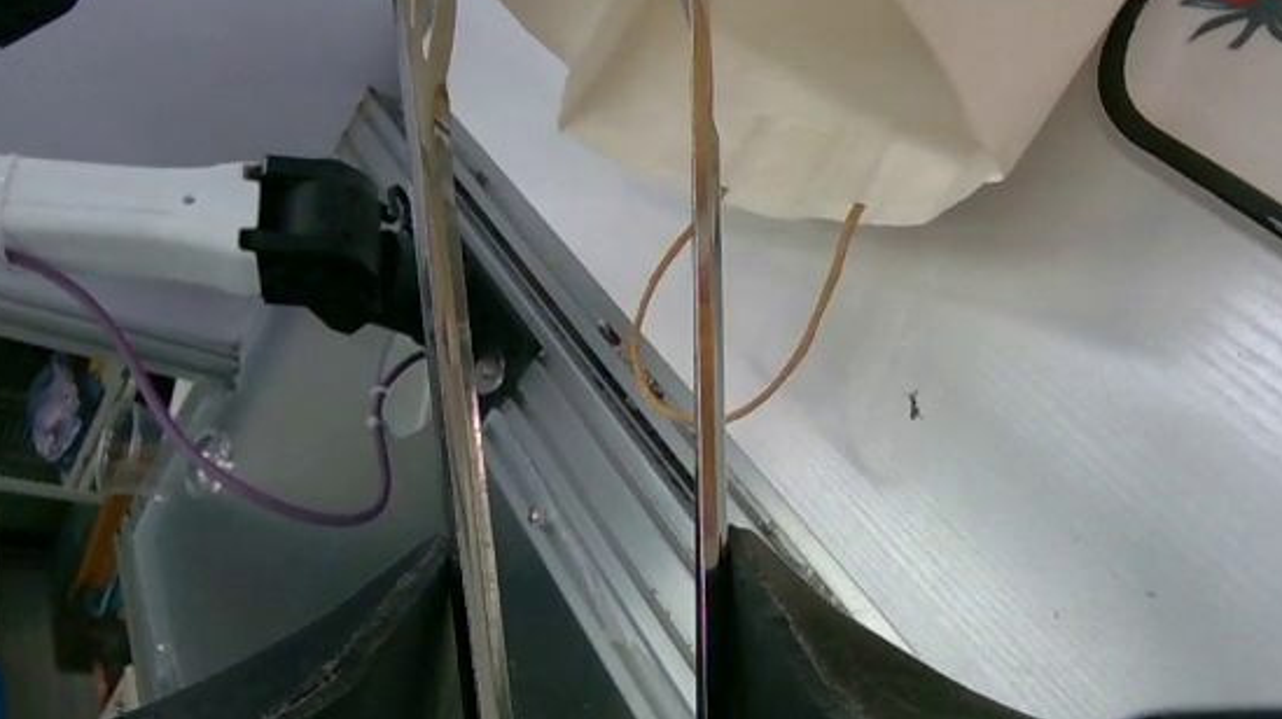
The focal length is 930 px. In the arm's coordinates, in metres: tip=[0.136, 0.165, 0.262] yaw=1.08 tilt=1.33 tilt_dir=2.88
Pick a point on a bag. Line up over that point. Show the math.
Bag: pixel (809, 24)
Where the gripper would land: (1097, 662)
Offset right in the picture ≈ -0.022 m
Offset up in the picture ≈ 0.218 m
Picture right, in the arm's axes = (cos(yaw), sin(yaw)) = (cos(1.08), sin(1.08)) = (0.471, 0.882)
Picture up, in the arm's axes = (-sin(yaw), cos(yaw)) = (-0.882, 0.471)
Move = offset right × picture right + offset up × picture up = -0.022 × (0.471, 0.882) + 0.218 × (-0.882, 0.471) = (-0.203, 0.083) m
Target = tip + move = (0.136, 0.165) + (-0.203, 0.083) = (-0.067, 0.248) m
Distance to move = √((-0.203)² + 0.083²) = 0.219 m
Lined up already (within 0.02 m)? 0.219 ≥ 0.02, so no
